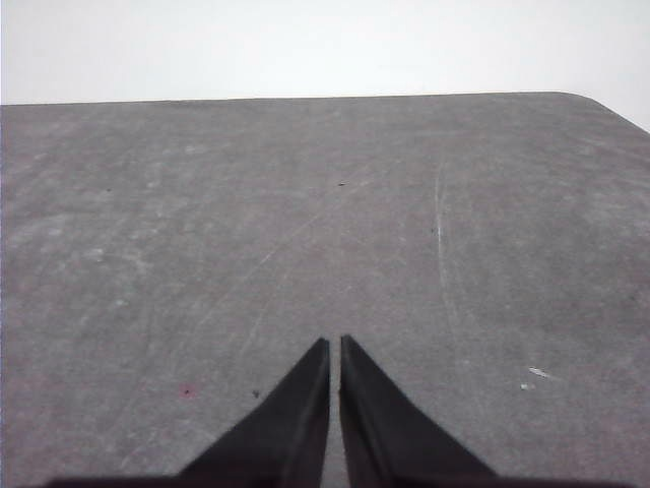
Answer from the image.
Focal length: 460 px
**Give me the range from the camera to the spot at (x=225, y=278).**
334 millimeters.

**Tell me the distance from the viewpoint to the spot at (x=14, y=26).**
626 millimeters.

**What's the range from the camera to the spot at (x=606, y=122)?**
596 millimeters.

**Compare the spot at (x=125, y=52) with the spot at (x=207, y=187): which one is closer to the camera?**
The spot at (x=207, y=187).

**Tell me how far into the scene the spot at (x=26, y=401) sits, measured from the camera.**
246 millimeters.

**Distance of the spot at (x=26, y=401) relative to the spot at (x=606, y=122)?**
669 millimeters.

